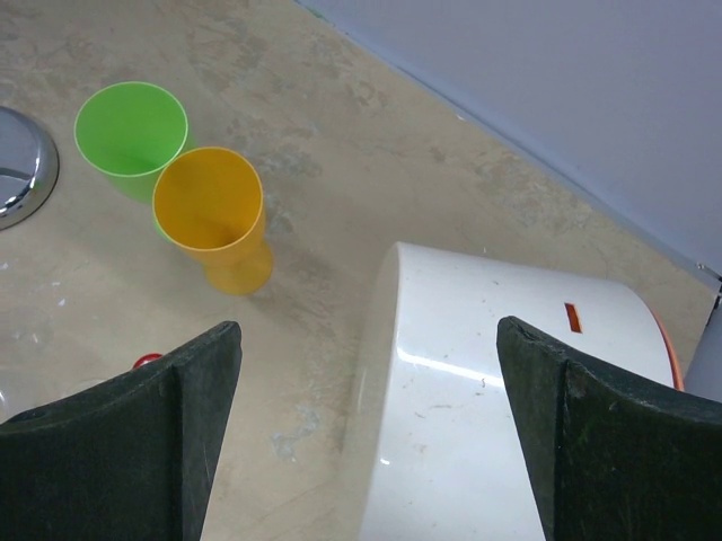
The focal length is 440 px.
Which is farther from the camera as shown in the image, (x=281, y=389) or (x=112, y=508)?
(x=281, y=389)

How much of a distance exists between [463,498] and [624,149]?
47.3 cm

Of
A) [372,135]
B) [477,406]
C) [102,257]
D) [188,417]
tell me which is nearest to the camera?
[188,417]

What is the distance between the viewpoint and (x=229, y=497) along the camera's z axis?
0.428 metres

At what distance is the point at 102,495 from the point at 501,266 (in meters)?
0.267

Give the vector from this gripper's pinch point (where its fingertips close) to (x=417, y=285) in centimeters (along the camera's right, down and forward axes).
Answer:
(3.0, -1.0, 11.3)

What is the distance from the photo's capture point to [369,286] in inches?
19.93

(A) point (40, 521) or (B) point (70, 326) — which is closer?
(A) point (40, 521)

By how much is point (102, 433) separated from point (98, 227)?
0.483 m

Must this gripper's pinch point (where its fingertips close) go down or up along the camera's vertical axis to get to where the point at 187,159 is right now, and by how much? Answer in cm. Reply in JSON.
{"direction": "up", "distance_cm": 10.7}

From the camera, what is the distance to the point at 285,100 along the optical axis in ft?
1.821

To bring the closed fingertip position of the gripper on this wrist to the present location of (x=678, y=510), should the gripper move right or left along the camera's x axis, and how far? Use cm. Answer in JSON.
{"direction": "right", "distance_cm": 4.7}

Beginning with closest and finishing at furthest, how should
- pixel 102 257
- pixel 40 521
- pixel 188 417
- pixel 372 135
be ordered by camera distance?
pixel 40 521
pixel 188 417
pixel 102 257
pixel 372 135

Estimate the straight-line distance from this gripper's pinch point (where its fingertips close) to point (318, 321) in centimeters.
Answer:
34.3

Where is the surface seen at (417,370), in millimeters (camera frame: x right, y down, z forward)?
(26, 50, 236)

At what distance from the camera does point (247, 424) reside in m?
0.448

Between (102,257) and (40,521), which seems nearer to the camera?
(40,521)

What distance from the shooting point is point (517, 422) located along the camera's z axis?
0.130m

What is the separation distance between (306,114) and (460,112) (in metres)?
0.205

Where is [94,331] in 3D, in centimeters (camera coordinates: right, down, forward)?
(-28.2, 5.7, 45.0)

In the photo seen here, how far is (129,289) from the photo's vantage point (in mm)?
467

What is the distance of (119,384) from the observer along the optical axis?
3.65 inches

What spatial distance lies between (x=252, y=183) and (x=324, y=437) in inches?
10.46

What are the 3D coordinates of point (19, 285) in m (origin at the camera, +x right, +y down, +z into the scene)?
(-0.361, 0.010, 0.452)

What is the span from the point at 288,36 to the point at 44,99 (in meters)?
0.302

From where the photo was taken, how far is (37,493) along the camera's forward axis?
0.197 feet

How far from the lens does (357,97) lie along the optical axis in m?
0.571
